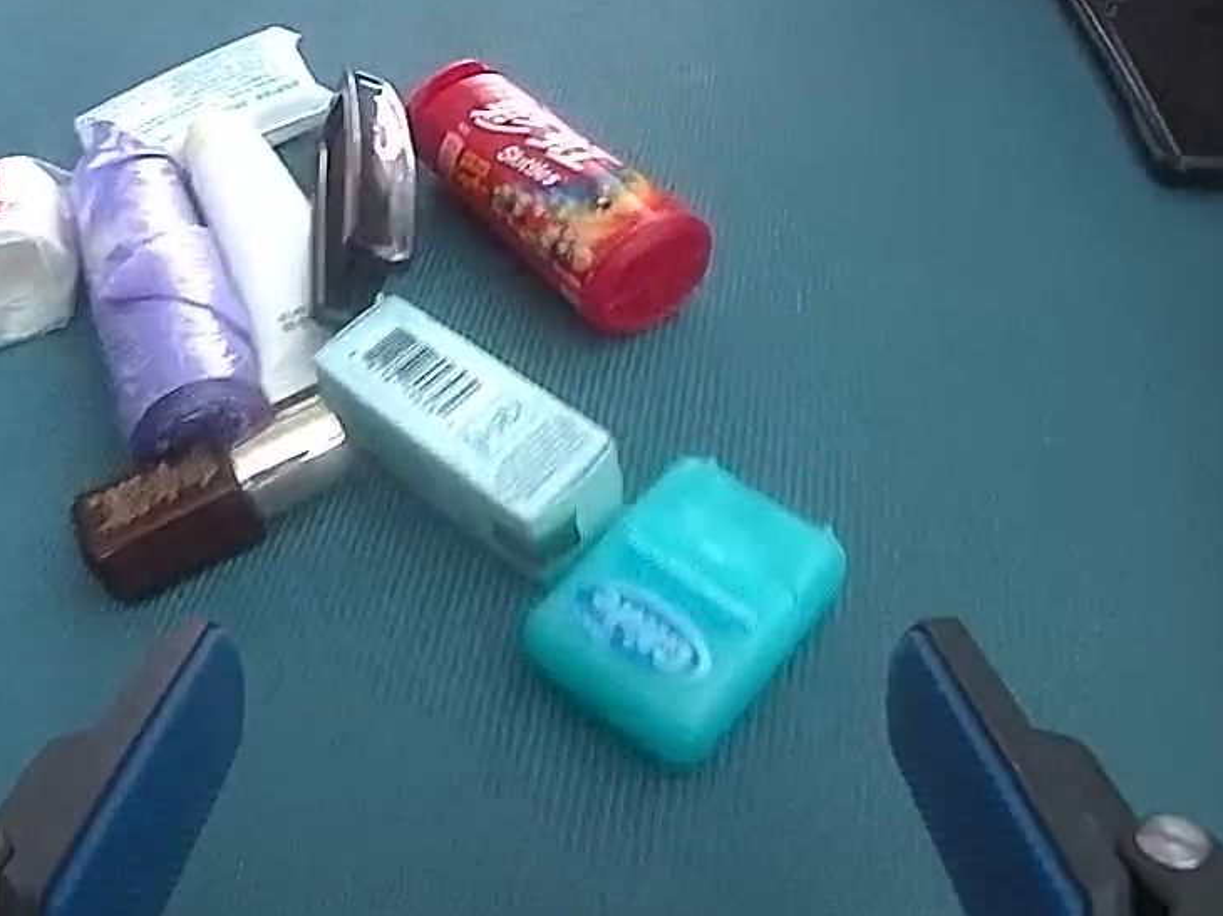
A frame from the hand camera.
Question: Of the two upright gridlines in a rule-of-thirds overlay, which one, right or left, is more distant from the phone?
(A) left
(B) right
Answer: A

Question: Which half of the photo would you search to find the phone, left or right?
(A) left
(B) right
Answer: B

